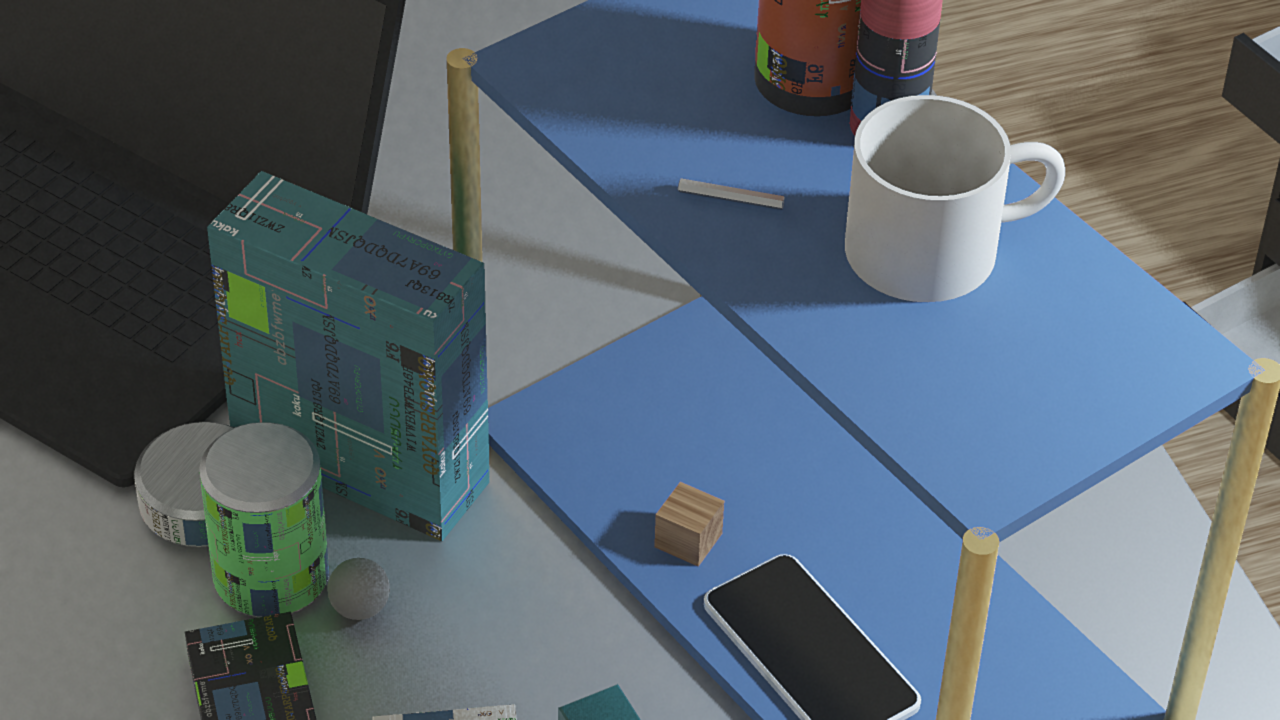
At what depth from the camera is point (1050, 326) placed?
164.5cm

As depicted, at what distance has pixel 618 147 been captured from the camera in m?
1.739

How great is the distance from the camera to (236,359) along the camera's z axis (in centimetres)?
193.8

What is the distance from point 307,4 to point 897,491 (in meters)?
0.516

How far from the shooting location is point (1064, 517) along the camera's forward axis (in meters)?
1.980

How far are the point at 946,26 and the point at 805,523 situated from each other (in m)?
1.691

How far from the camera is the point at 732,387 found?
2.040 m

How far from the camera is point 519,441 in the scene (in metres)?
2.002

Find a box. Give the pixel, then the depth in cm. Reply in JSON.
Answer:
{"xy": [356, 348], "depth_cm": 186.4}

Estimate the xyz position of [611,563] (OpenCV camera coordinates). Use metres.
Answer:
(-0.018, 0.131, 1.933)

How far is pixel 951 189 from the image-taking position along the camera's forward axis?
5.576 feet

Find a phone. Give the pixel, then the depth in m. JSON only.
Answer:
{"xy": [808, 645], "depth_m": 1.877}

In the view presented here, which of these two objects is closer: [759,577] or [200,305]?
[759,577]

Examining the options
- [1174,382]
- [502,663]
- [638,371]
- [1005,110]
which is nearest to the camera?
[1174,382]

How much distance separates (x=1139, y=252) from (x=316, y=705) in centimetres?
164.8

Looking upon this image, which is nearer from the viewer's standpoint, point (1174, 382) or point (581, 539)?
point (1174, 382)

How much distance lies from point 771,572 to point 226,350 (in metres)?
0.378

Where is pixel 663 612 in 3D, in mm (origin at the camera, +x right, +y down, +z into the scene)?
(15, 160, 1903)

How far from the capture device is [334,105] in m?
2.057
